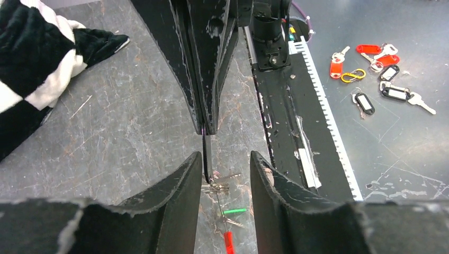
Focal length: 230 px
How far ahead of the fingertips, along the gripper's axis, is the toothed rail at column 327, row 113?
21.6 centimetres
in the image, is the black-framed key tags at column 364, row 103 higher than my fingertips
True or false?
True
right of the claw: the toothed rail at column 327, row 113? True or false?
True
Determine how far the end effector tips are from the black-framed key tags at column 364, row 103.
38.6 centimetres
